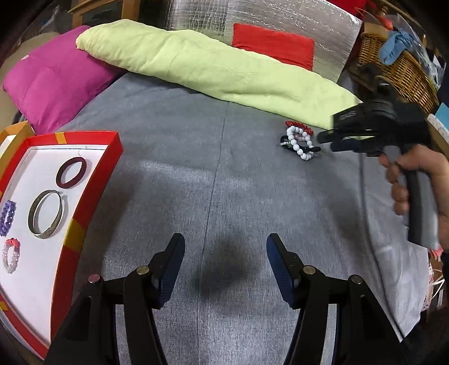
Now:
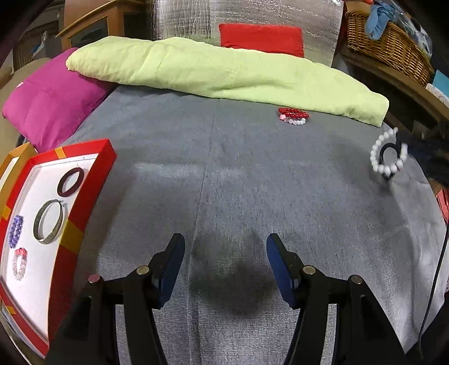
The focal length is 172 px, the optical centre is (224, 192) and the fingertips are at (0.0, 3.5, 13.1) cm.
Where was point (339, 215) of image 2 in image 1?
[333, 232]
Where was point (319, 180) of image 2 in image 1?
[318, 199]
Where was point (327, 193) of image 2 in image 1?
[324, 211]
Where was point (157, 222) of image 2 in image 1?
[164, 225]
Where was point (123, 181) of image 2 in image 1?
[129, 179]
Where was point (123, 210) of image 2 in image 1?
[129, 210]
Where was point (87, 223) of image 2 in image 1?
[91, 220]
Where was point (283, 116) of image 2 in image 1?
[289, 130]
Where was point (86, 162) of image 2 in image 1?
[89, 152]
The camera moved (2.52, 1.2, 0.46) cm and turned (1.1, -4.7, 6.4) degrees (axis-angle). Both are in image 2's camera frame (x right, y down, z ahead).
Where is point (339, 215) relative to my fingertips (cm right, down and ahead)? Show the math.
Match in image 1: (333, 232)
Lens distortion: too large to triangulate
Estimated depth: about 15.4 cm
Right of the camera: about 12.4 cm
Down from the camera: about 2.5 cm
Offset = (right, down, depth) - fingertips = (12.4, 2.5, 15.4) - (0.0, 3.5, 13.1) = (12.4, -1.0, 2.3) cm
Between the fingers? no
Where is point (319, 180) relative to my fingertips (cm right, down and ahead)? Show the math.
Match in image 1: (318, 199)
Lens distortion: too large to triangulate
Estimated depth: about 18.5 cm
Right of the camera: about 11.5 cm
Down from the camera: about -1.4 cm
Offset = (right, down, depth) - fingertips = (11.5, -1.4, 18.5) - (0.0, 3.5, 13.1) = (11.5, -4.9, 5.4) cm
Between the fingers? no
